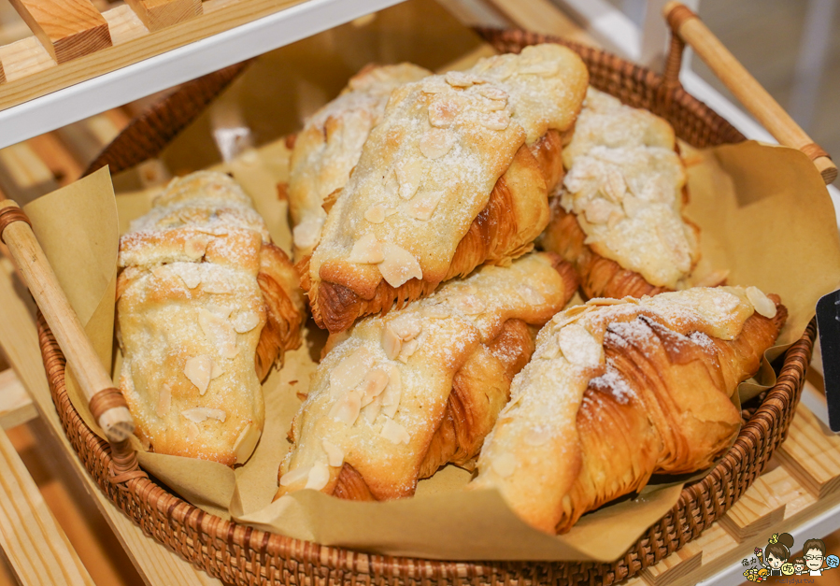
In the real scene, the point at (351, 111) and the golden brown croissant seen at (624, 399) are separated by 9.6 in, point to point.
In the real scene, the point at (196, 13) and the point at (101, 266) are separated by 5.5 in, point to point.
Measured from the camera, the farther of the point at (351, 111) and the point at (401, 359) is the point at (351, 111).
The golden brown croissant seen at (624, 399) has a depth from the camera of 21.0 in.
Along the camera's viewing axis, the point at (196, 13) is 22.0 in out.
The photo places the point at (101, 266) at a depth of 24.6 in.
